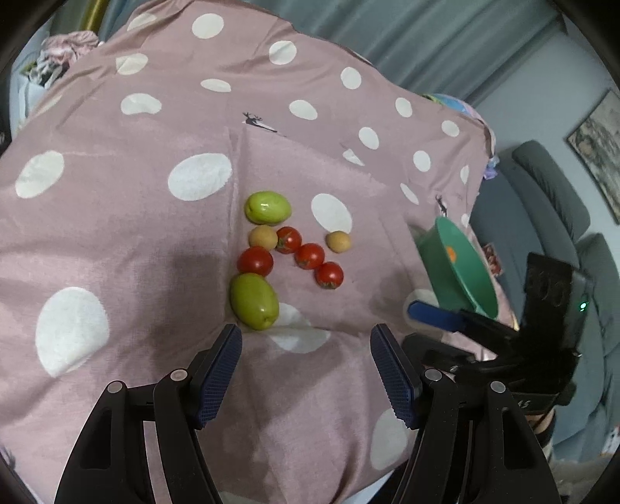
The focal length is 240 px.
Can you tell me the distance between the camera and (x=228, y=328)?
0.352 feet

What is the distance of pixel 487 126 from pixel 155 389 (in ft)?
3.38

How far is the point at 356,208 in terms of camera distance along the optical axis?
35.6cm

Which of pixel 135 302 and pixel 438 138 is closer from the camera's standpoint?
pixel 135 302

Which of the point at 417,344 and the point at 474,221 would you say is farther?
the point at 474,221

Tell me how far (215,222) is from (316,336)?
0.12 metres

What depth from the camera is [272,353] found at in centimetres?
15.3

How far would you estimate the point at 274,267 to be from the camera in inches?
8.96

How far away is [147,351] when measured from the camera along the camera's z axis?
12.3 centimetres

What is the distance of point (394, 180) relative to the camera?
20.95 inches

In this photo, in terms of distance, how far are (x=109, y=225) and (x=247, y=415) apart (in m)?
0.18

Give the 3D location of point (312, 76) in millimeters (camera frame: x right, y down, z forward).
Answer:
(11, -456, 448)

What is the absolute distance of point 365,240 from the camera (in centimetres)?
32.7

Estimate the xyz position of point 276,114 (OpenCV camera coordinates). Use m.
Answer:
(-0.062, -0.297, 0.403)

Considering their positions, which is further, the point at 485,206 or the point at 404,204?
the point at 485,206

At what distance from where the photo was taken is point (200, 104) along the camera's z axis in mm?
297

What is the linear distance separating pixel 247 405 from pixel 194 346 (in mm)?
51
